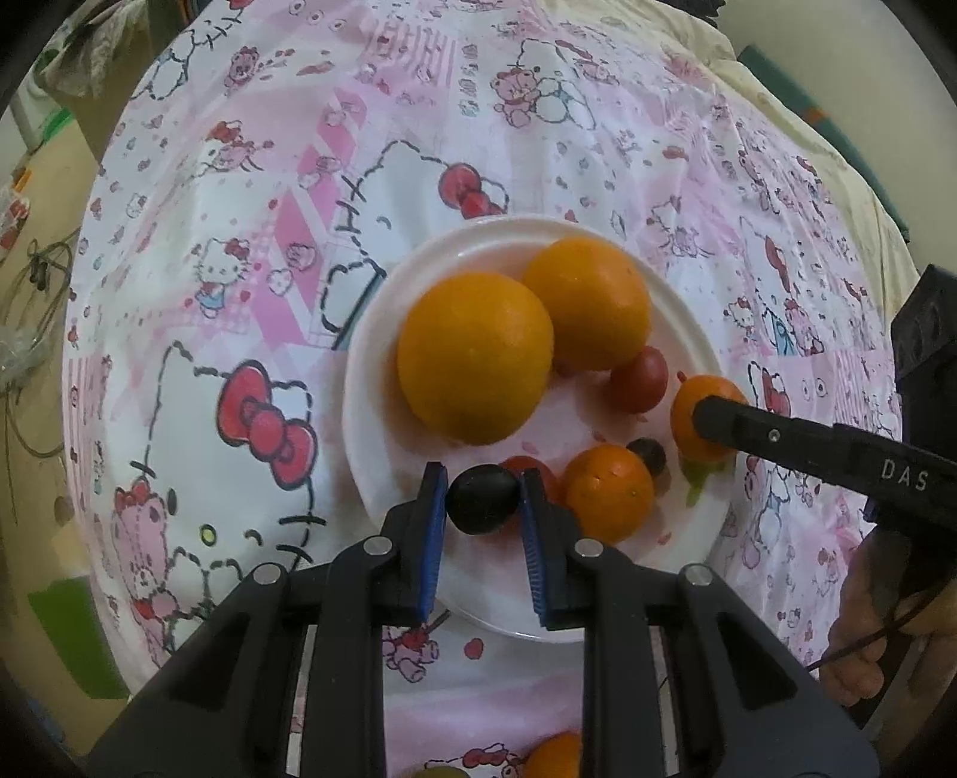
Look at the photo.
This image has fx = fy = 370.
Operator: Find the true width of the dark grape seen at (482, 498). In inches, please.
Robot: approximately 1.0in
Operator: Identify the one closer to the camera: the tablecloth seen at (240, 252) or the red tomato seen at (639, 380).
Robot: the tablecloth
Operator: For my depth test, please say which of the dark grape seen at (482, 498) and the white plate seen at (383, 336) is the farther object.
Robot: the white plate
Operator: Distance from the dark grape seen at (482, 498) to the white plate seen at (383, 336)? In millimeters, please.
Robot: approximately 69mm
